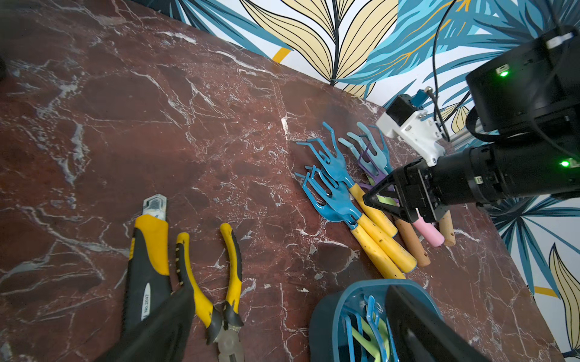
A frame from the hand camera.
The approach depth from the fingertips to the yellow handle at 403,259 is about 6.2 inches.
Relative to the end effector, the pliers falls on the left.
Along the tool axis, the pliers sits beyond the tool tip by 1.9 inches.
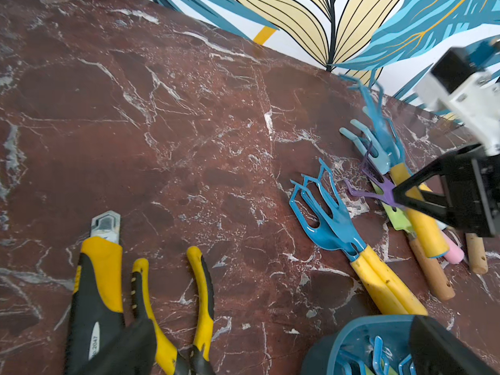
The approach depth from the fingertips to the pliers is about 2.1 inches.
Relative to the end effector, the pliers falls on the left.
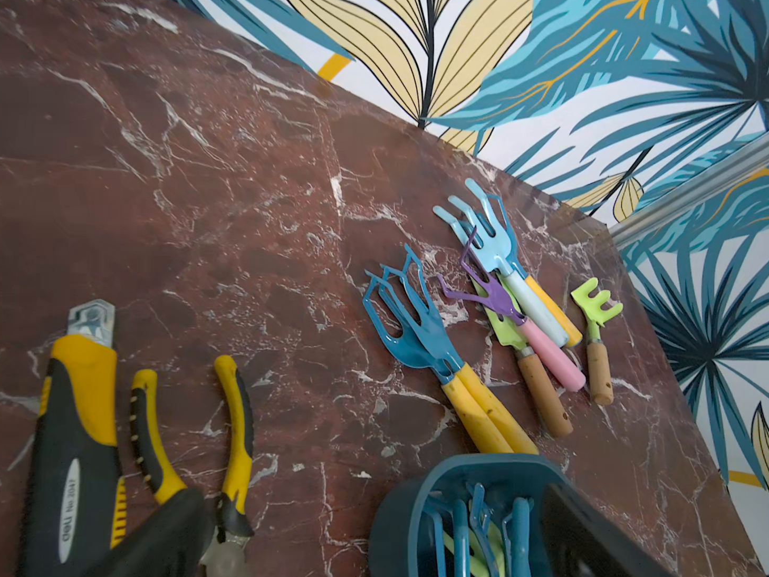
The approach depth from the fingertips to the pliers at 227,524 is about 2.2 inches.
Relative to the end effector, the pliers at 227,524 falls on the left.
